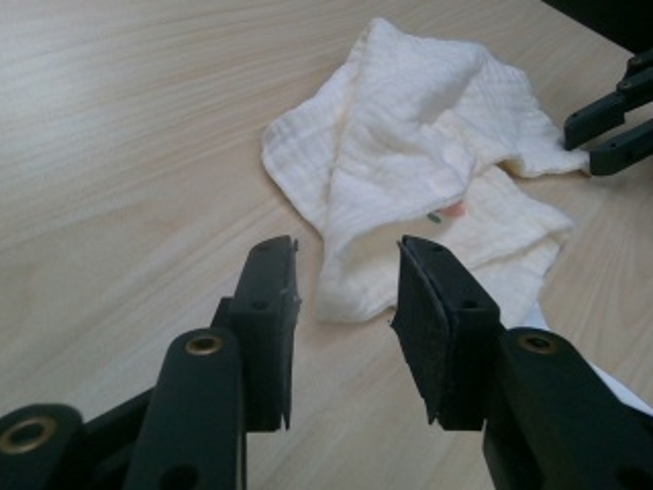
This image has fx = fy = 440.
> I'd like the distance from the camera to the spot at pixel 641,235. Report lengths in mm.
Its depth is about 272 mm.
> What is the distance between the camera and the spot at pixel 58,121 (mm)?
The camera is 197 mm from the spot at pixel 58,121.
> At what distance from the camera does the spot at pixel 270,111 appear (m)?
Maybe 0.245 m.
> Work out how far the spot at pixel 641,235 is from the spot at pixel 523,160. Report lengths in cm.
I'd say 8.4 cm.
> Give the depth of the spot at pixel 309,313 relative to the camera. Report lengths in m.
About 0.175 m from the camera.
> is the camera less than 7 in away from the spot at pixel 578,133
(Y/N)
N
